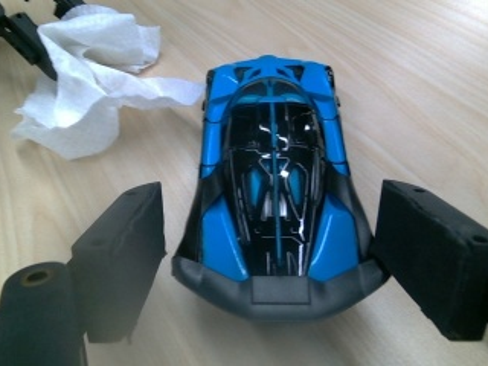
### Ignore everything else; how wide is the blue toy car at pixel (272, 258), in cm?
6.3 cm

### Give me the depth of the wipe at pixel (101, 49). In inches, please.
7.8 in

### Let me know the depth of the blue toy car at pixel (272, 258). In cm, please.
11.1 cm

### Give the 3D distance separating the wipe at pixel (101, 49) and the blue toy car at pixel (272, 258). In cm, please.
16.7 cm

